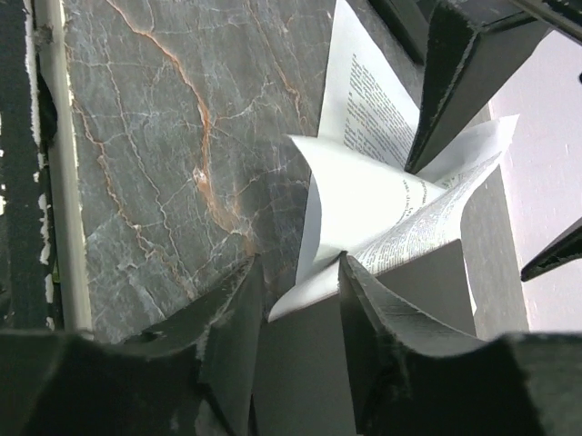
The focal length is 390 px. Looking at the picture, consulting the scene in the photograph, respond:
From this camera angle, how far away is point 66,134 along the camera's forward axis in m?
0.107

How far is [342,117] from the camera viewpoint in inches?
9.10

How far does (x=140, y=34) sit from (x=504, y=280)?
553mm

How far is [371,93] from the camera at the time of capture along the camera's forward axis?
0.888 feet

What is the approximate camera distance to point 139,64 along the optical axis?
129mm

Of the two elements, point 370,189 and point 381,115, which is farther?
point 381,115

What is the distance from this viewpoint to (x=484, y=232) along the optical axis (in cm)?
48.6

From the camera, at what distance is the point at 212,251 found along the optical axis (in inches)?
5.51

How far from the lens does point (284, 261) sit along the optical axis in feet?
0.557

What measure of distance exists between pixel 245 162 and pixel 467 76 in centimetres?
9.5

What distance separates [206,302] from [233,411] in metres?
0.026

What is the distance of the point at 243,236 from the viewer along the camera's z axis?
0.501 ft

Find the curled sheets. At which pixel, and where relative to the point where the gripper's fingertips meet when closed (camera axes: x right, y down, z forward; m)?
(366, 182), offset (0.026, -0.031, 0.004)

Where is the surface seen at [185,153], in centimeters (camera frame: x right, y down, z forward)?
(-3.6, -2.2, 13.8)

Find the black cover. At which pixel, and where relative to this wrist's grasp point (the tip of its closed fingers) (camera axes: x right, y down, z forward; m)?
(411, 291), offset (0.080, 0.033, 0.119)

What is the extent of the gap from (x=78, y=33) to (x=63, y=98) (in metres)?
0.022

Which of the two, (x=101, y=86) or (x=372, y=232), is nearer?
(x=101, y=86)

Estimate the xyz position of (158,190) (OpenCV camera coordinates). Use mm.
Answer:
(-42, -9, 127)

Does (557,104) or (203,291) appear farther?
(557,104)
